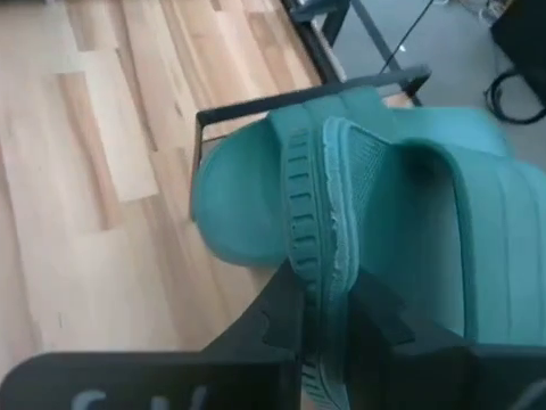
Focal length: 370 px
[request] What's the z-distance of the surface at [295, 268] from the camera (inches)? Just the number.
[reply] 3.6
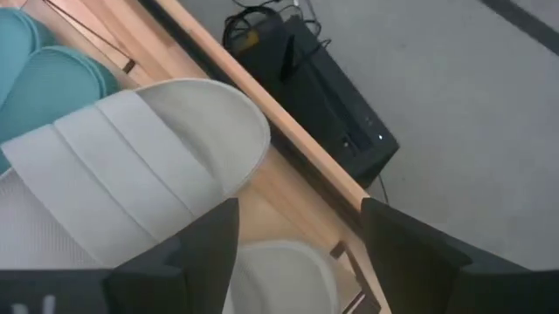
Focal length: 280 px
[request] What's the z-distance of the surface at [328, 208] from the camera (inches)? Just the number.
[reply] 14.0
